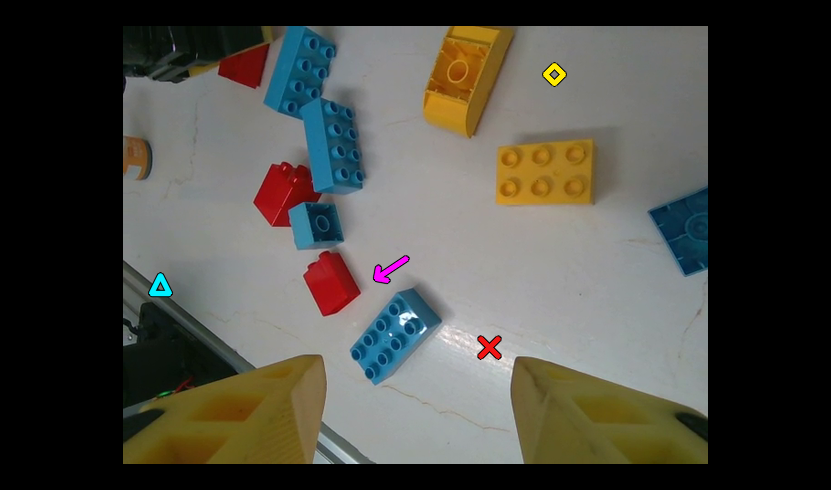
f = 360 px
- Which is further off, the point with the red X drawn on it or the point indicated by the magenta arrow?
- The point indicated by the magenta arrow.
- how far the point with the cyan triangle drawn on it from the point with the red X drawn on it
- 42.8 centimeters.
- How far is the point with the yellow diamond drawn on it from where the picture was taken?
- 19.6 centimeters.
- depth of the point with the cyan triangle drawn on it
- 44.7 centimeters.
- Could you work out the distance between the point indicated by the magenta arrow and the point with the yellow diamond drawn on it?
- 17.3 centimeters.
